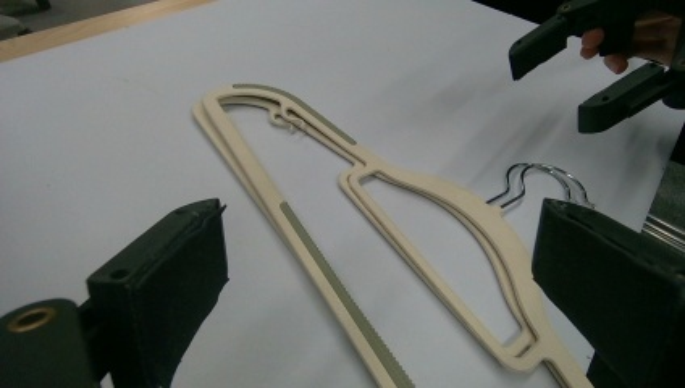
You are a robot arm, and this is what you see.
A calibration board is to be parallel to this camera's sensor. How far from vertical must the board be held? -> approx. 49°
